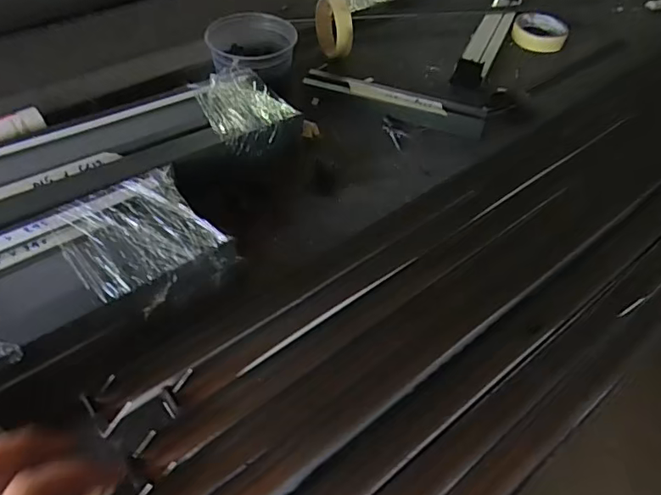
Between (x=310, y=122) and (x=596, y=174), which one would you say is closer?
(x=596, y=174)

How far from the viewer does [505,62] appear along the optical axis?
0.818m

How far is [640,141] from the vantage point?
615 millimetres

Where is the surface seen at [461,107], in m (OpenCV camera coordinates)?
(0.174, -0.188, 0.688)

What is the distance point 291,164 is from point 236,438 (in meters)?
0.325

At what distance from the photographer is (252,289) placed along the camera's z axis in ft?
1.606

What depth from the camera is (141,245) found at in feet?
1.473

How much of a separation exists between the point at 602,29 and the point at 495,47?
30.3 centimetres

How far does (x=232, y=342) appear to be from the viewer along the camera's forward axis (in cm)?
44.7

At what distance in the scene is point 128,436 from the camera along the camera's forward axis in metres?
0.413

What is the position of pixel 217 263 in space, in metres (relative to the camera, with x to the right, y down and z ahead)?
(-0.099, 0.014, 0.455)

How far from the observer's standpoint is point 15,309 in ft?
1.320

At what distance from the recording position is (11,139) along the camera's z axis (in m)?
0.571

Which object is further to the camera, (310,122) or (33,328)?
(310,122)

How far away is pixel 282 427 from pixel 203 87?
40.1 centimetres

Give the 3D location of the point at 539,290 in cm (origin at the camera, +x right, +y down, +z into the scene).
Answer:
(20.6, 4.2, 50.8)

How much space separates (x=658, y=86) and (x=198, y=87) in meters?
0.614

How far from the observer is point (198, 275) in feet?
1.474

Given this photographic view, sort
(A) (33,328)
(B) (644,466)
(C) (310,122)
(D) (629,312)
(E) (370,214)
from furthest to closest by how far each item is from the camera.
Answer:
(B) (644,466) → (C) (310,122) → (E) (370,214) → (D) (629,312) → (A) (33,328)

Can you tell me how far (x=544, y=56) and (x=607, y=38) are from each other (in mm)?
187

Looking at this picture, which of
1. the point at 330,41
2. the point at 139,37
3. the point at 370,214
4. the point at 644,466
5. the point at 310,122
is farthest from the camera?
the point at 644,466

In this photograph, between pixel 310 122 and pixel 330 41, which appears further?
pixel 330 41

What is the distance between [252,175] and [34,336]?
28.1cm
